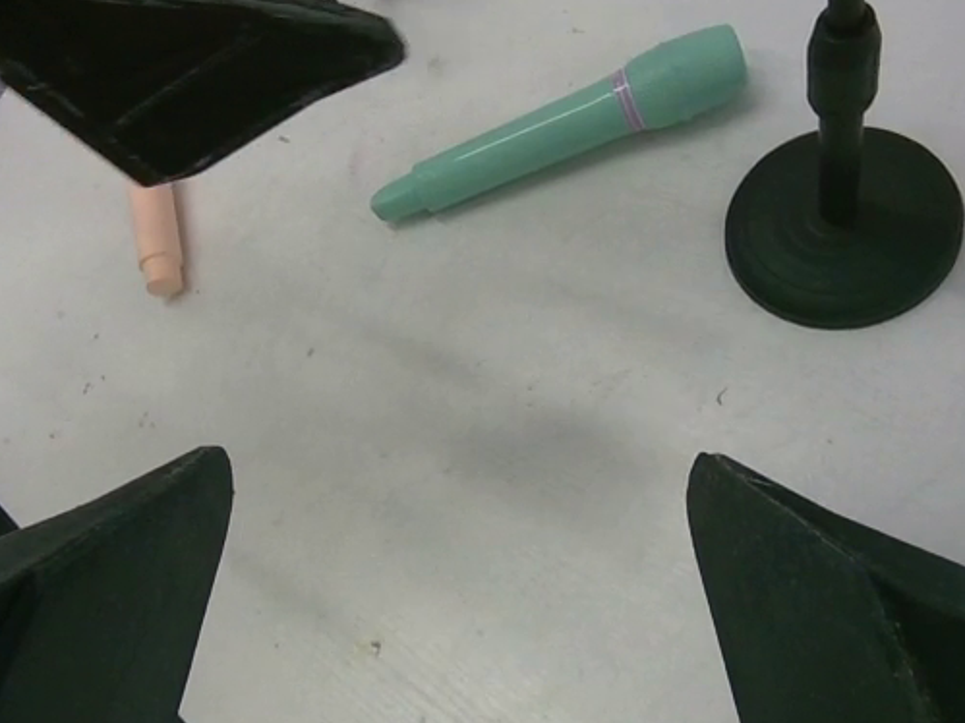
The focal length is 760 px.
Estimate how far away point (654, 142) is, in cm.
44.6
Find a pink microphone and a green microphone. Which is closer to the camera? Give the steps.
Pink microphone: at (155, 236), depth ~ 55.5 cm
Green microphone: at (565, 116), depth ~ 43.8 cm
Comparison: 43.8 < 55.5
Closer to the camera: green microphone
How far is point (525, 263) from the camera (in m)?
0.454
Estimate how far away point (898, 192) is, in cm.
36.5
